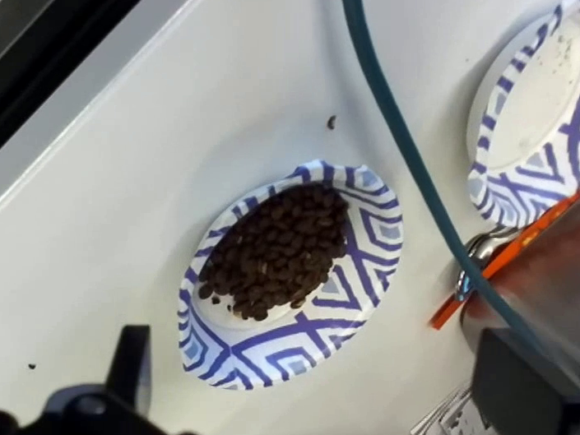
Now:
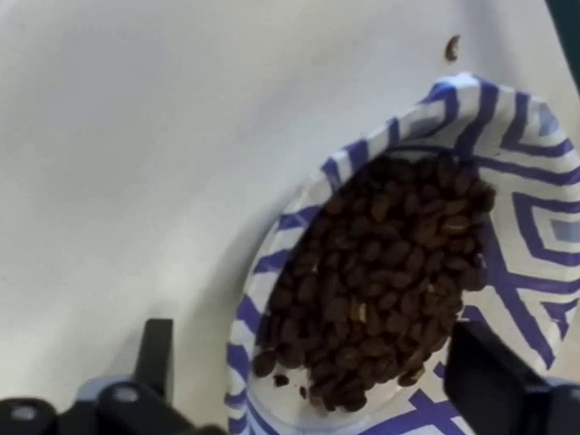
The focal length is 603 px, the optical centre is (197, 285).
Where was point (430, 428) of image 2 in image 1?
[303, 334]
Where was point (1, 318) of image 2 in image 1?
[67, 263]
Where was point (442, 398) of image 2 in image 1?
[313, 317]
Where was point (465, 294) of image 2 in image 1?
[333, 259]
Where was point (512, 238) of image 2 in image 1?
[360, 231]
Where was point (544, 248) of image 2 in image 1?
[376, 239]
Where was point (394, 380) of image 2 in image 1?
[287, 304]
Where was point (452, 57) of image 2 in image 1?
[331, 127]
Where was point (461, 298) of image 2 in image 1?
[331, 260]
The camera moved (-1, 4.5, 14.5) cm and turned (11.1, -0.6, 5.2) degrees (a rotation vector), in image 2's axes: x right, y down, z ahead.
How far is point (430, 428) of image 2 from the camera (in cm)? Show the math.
In image 1: (303, 334)
Lens distortion: small
With the camera's turn undone = (303, 334) rotated by (-11.1, 0.6, -5.2) degrees = (323, 444)
Shift in x = 323 - 430 = -107 px
Pixels from centre = 323 - 197 = 126 px
Depth = (focal length * move right - pixels from centre * move ahead) / shift = (603 * (-1) - 126 * 14.5) / (-107) = (-603 - 1827) / (-107) = -2430 / (-107) = 22.7 cm
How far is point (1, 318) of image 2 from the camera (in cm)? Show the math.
In image 1: (67, 263)
Lens distortion: small
With the camera's turn undone = (67, 263) rotated by (-11.1, 0.6, -5.2) degrees = (76, 392)
Shift in x = 76 - 1 = 75 px
Pixels from centre = 76 - 197 = -121 px
Depth = (focal length * move right - pixels from centre * move ahead) / shift = (603 * (-1) - (-121) * 14.5) / 75 = (-603 - (-1754.5)) / 75 = 1151.5 / 75 = 15.4 cm
